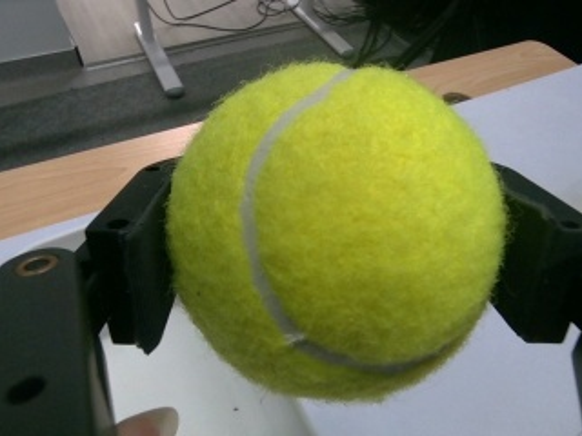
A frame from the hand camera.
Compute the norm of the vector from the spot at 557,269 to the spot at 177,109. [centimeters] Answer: Estimated: 152.5 cm.
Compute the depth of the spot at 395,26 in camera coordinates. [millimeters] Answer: The spot at 395,26 sits about 1975 mm away.
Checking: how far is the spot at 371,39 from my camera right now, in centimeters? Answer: About 192.9 cm from the camera.
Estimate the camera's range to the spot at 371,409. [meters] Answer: 0.245 m or so.
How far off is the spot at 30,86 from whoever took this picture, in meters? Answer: The camera is 1.474 m from the spot at 30,86.
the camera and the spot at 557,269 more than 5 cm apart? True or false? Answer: true
